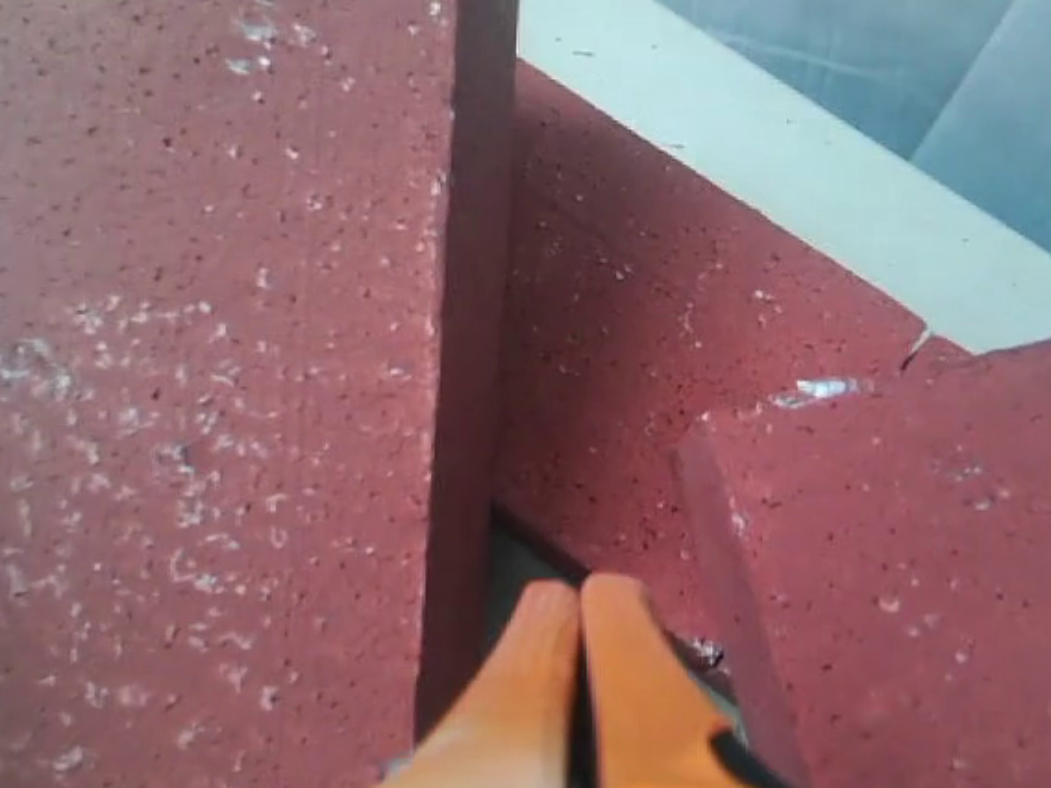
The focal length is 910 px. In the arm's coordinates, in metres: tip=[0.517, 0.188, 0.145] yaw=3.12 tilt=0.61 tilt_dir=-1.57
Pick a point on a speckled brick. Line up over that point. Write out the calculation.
Speckled brick: at (952, 555)
Going straight down, the gripper lands at: (584, 645)
Error right in the picture ≈ 0.077 m
Error up in the picture ≈ 0.020 m
Picture right, in the arm's axes = (cos(yaw), sin(yaw)) = (cos(3.12), sin(3.12)) = (-1.000, 0.022)
Picture up, in the arm's axes = (-sin(yaw), cos(yaw)) = (-0.022, -1.000)
Move = error right × picture right + error up × picture up = 0.077 × (-1.000, 0.022) + 0.020 × (-0.022, -1.000) = (-0.077, -0.018) m
Target = tip + move = (0.517, 0.188) + (-0.077, -0.018) = (0.440, 0.170) m
Distance to move = √((-0.077)² + (-0.018)²) = 0.079 m
Lined up before the move (within 0.02 m)? 0.079 ≥ 0.02, so no
